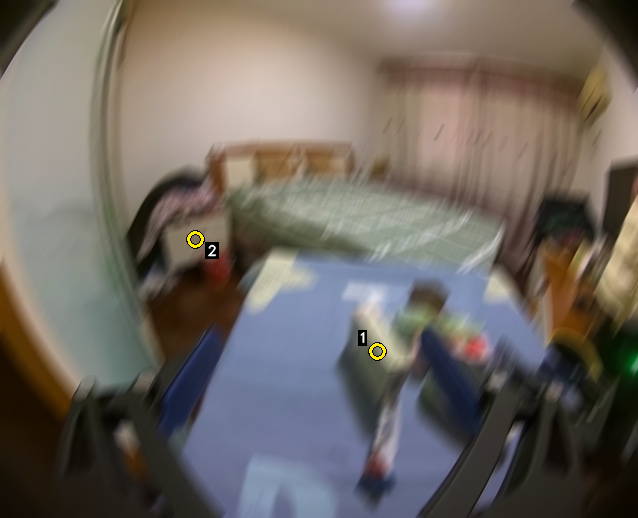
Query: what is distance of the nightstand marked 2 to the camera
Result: about 1.84 metres
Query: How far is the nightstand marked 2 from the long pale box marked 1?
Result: about 1.91 metres
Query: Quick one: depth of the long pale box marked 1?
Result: about 0.27 metres
